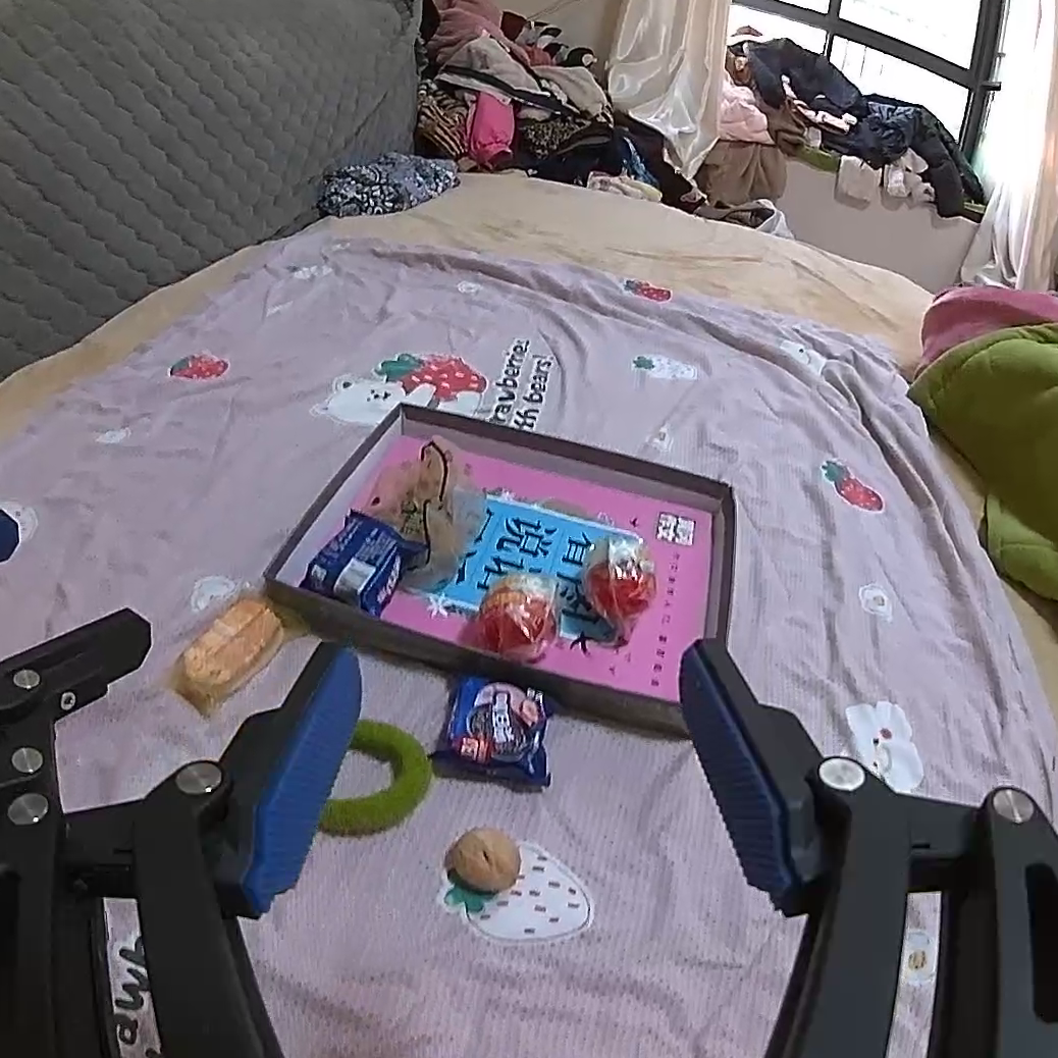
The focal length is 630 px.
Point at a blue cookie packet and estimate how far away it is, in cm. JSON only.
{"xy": [495, 722], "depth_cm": 33.5}
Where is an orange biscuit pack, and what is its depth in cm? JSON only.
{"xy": [230, 640], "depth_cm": 35.0}
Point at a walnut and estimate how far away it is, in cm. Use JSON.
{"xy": [485, 859], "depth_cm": 26.4}
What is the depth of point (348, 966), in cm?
22.2
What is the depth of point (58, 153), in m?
0.576
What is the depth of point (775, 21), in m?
2.313
